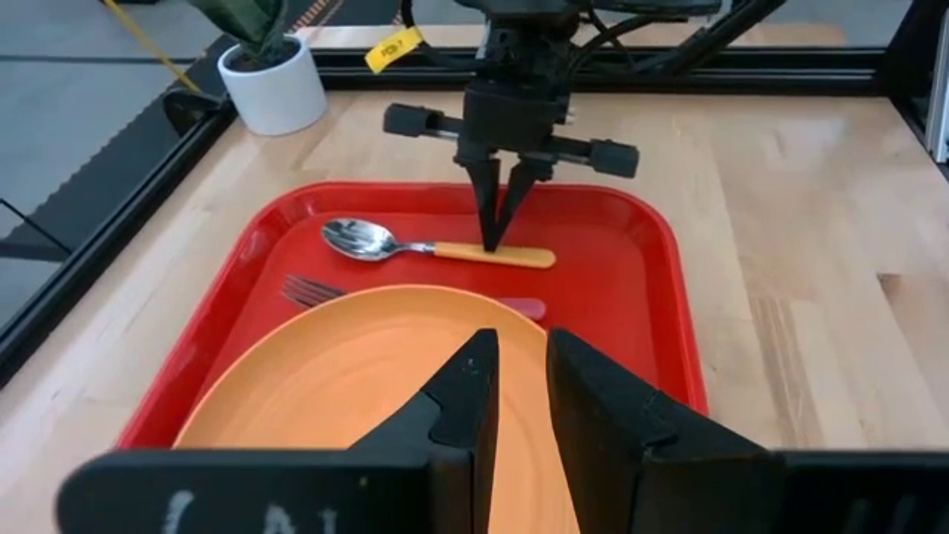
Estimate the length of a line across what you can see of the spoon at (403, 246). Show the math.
Physical size ~ 18.5 cm
Edges: (323, 234), (539, 268)
Size in pixels = sqrt((539 - 323)**2 + (268 - 234)**2) = 219 px
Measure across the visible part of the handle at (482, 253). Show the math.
Physical size ~ 9.7 cm
Edges: (435, 250), (555, 259)
Size in pixels = sqrt((555 - 435)**2 + (259 - 250)**2) = 120 px
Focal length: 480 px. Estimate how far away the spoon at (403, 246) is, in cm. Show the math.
Distance from the camera = focal length * physical size / size in pixels = 480 * 18.5 / 219 = 40.5 cm
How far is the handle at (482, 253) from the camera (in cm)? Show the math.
Distance from the camera = focal length * physical size / size in pixels = 480 * 9.7 / 120 = 38.8 cm
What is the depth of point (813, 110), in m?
0.49
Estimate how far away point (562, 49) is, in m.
0.32
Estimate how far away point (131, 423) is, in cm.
30.4
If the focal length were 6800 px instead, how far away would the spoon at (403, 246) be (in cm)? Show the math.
Distance from the camera = focal length * physical size / size in pixels = 6800 * 18.5 / 219 = 574.4 cm
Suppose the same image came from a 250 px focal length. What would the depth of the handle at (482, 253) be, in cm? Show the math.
Distance from the camera = focal length * physical size / size in pixels = 250 * 9.7 / 120 = 20.2 cm
